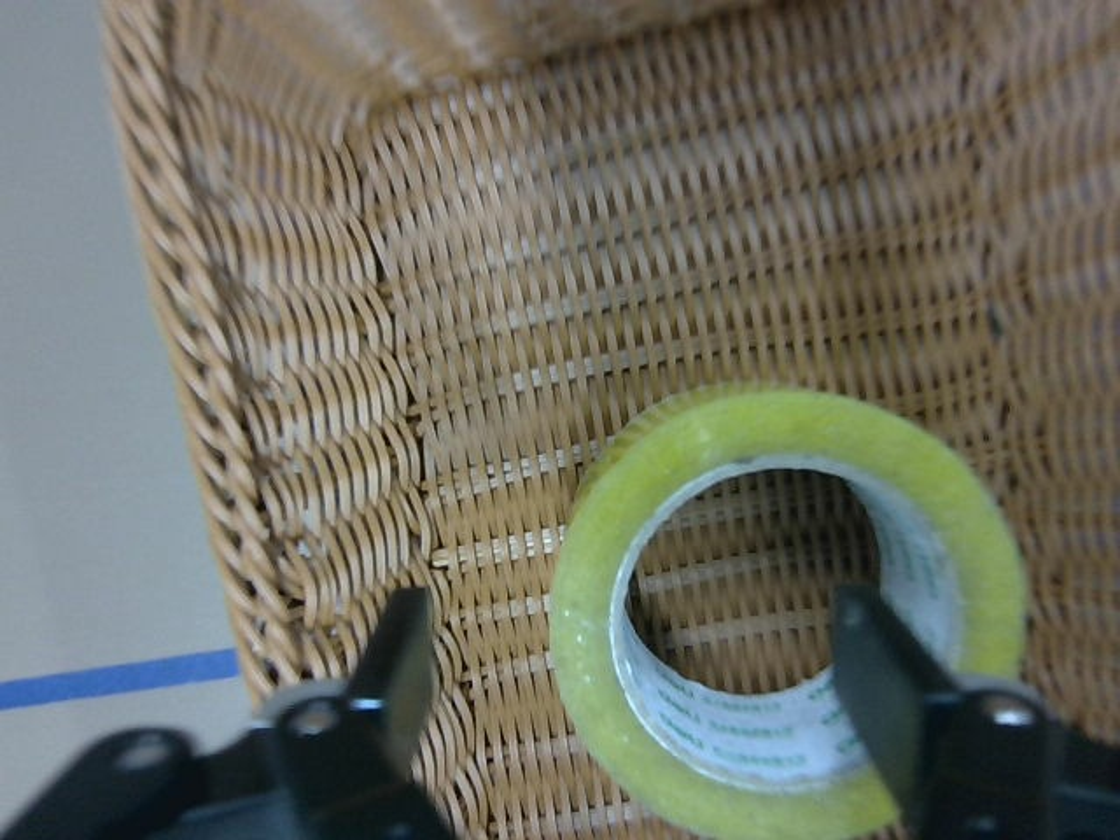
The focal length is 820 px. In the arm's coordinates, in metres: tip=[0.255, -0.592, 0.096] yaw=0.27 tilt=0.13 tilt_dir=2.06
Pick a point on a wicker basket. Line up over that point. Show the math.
Wicker basket: pixel (445, 237)
Where the gripper would land: (632, 601)
Offset right in the picture ≈ -0.050 m
Offset up in the picture ≈ 0.083 m
Picture right, in the arm's axes = (cos(yaw), sin(yaw)) = (cos(0.27), sin(0.27)) = (0.964, 0.267)
Picture up, in the arm's axes = (-sin(yaw), cos(yaw)) = (-0.267, 0.964)
Move = offset right × picture right + offset up × picture up = -0.050 × (0.964, 0.267) + 0.083 × (-0.267, 0.964) = (-0.070, 0.067) m
Target = tip + move = (0.255, -0.592) + (-0.070, 0.067) = (0.185, -0.525) m
Length of the move = √((-0.070)² + 0.067²) = 0.097 m
Lined up before moving (within 0.02 m)? 0.097 ≥ 0.02, so no
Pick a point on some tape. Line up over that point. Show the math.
Tape: pixel (728, 765)
Where the gripper would land: (632, 601)
Offset right in the picture ≈ 0.021 m
Offset up in the picture ≈ -0.039 m
Picture right, in the arm's axes = (cos(yaw), sin(yaw)) = (cos(0.27), sin(0.27)) = (0.964, 0.267)
Picture up, in the arm's axes = (-sin(yaw), cos(yaw)) = (-0.267, 0.964)
Move = offset right × picture right + offset up × picture up = 0.021 × (0.964, 0.267) + (-0.039) × (-0.267, 0.964) = (0.031, -0.032) m
Target = tip + move = (0.255, -0.592) + (0.031, -0.032) = (0.286, -0.624) m
Length of the move = √(0.031² + (-0.032)²) = 0.045 m
Lined up before moving (within 0.02 m)? 0.045 ≥ 0.02, so no
